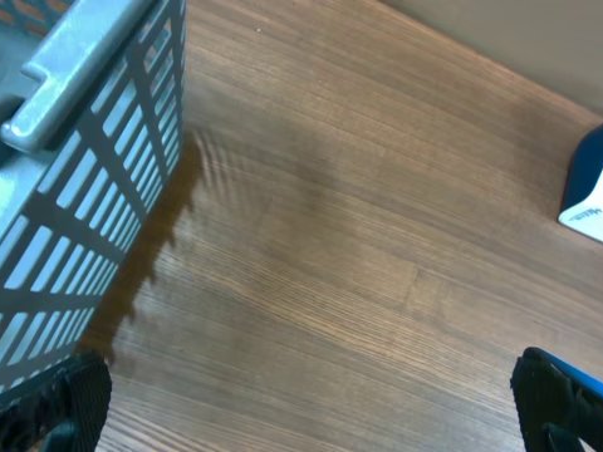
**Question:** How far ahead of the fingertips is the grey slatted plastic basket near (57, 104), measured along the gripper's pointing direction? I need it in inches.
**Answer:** 1.5 inches

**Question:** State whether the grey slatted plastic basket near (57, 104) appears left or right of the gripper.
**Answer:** Left

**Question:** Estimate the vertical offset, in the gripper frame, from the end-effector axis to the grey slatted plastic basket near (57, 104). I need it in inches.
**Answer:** Up by 2.1 inches

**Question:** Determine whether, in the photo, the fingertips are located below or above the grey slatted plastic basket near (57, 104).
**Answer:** Below

